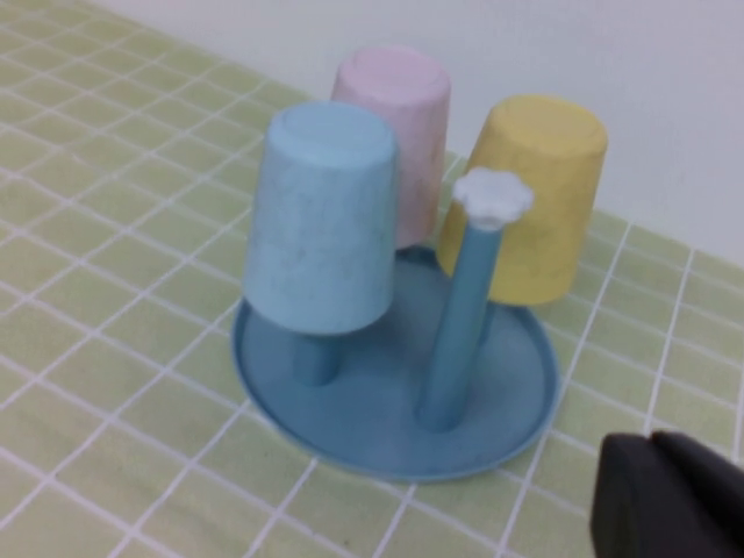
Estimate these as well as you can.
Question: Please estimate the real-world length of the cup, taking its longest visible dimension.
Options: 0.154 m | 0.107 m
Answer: 0.107 m

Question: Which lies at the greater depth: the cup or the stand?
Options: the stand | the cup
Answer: the stand

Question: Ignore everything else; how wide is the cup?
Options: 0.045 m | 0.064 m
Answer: 0.064 m

